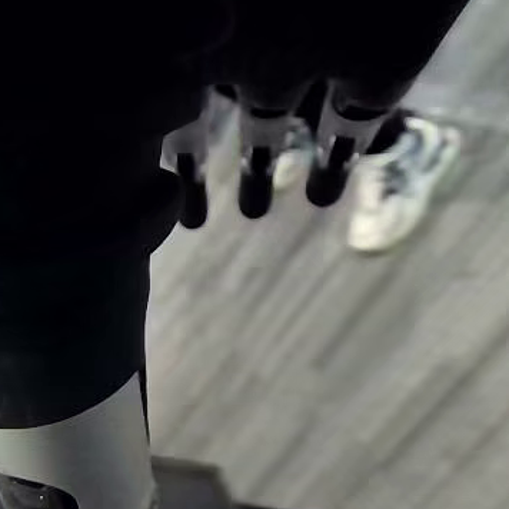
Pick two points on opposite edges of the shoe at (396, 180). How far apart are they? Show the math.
Real size ≈ 22.6 cm
Opposite edges: (359, 250), (428, 122)
Size in pixels = √((428 − 359)² + (250 − 122)²) = 145 px
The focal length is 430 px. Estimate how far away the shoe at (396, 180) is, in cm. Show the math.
Distance = focal length × real size ÷ size in pixels = 430 × 22.6 ÷ 145 = 67.0 cm
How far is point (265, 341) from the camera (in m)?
0.89
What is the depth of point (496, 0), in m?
0.72
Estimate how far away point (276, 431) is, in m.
0.80
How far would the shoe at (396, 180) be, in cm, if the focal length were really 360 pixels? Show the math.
Distance = focal length × real size ÷ size in pixels = 360 × 22.6 ÷ 145 = 56.1 cm
